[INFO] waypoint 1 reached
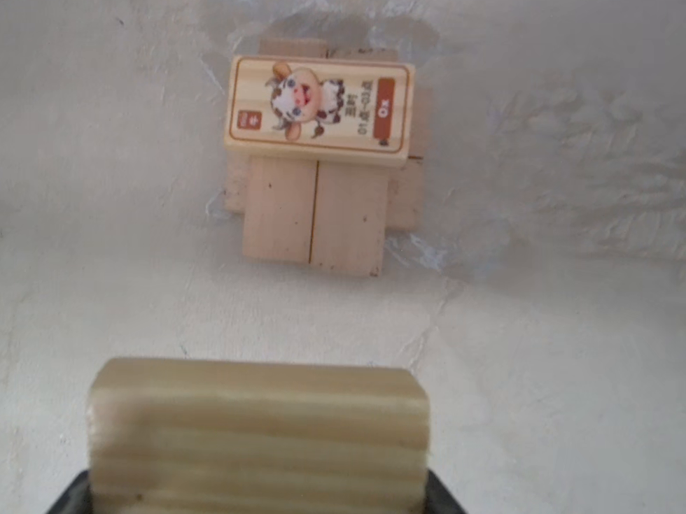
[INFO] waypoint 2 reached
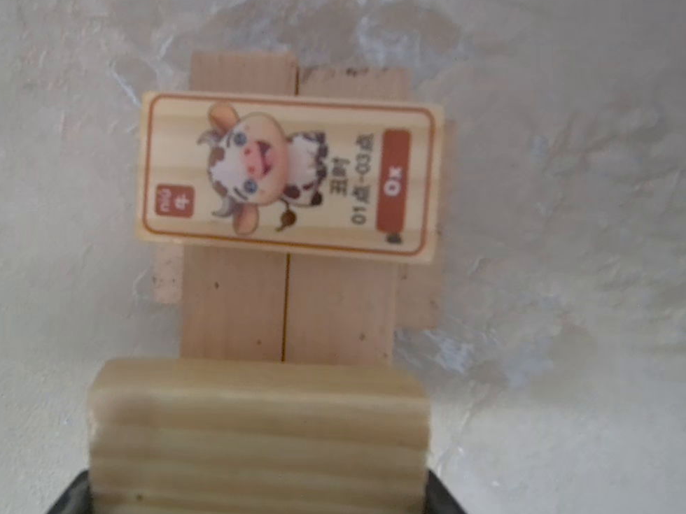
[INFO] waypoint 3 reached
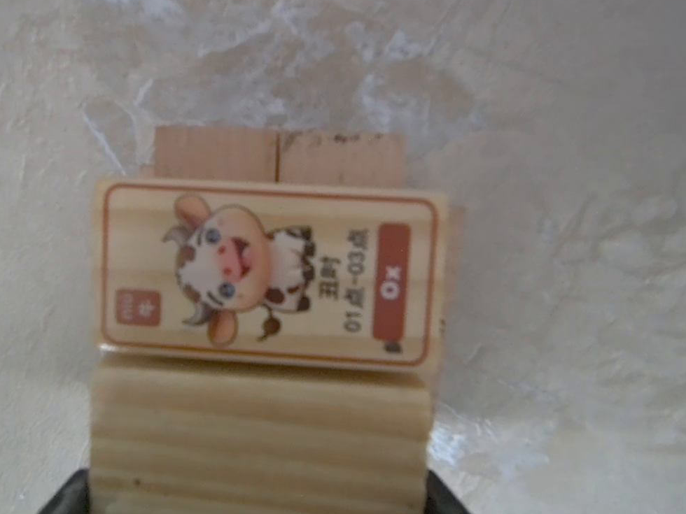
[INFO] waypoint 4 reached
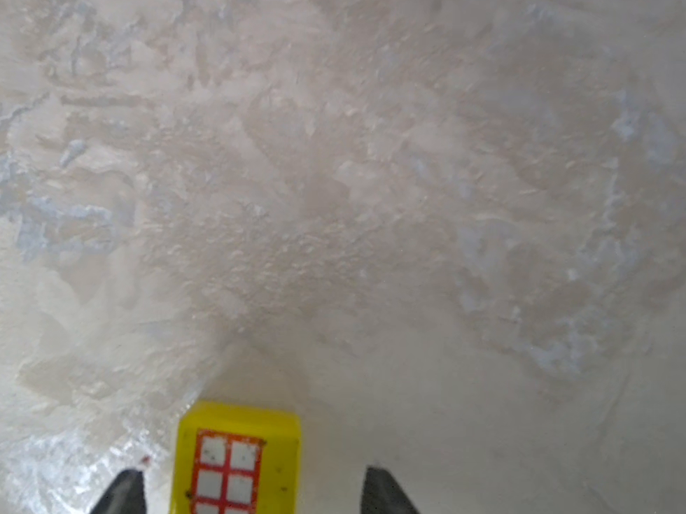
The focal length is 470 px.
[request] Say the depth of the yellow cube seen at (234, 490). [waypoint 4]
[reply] 10.9 cm.
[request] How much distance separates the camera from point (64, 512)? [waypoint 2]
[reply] The depth is 7.4 cm.
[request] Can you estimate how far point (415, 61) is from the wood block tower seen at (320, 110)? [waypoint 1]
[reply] It comes to 6.6 cm.
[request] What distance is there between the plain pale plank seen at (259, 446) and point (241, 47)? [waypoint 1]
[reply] Around 16.5 cm.
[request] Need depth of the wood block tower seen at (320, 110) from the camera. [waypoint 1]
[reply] About 15.1 cm from the camera.
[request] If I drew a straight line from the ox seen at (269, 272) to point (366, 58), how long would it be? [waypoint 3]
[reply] ~6.6 cm
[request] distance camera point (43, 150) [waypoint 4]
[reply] I'd say 12.4 cm.
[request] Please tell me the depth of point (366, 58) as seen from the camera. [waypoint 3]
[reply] Somewhere near 12.0 cm.
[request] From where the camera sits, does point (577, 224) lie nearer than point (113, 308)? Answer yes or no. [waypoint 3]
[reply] no
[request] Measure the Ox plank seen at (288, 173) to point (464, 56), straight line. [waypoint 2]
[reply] roughly 7.2 cm
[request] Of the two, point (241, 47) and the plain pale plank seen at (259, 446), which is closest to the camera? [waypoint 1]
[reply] The plain pale plank seen at (259, 446) is nearer.
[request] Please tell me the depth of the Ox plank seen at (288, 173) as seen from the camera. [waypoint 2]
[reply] Close to 9.1 cm.
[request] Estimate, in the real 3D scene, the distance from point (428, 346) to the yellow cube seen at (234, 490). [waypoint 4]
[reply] 6.1 cm or so.
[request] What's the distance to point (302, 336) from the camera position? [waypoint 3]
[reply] It's 8.1 cm away.
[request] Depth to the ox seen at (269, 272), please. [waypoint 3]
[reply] 7.9 cm.
